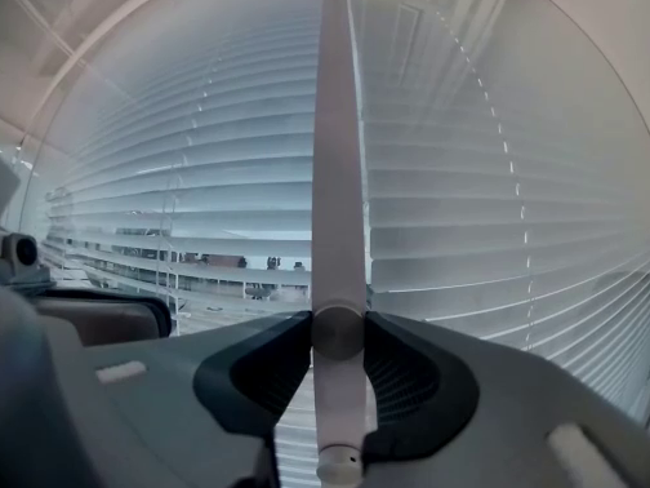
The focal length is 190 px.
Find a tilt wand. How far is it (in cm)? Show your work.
Position in the image: (339, 150)
Edge pixels: (312, 249), (364, 249)
Size in the image = 364 - 312 = 52 px
Physical size ≈ 2.9 cm
Depth = focal length × physical size / size in the image = 190 × 2.9 / 52 = 10.6 cm
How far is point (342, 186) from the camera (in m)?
0.113
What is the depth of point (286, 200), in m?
0.157
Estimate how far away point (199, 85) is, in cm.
19.3
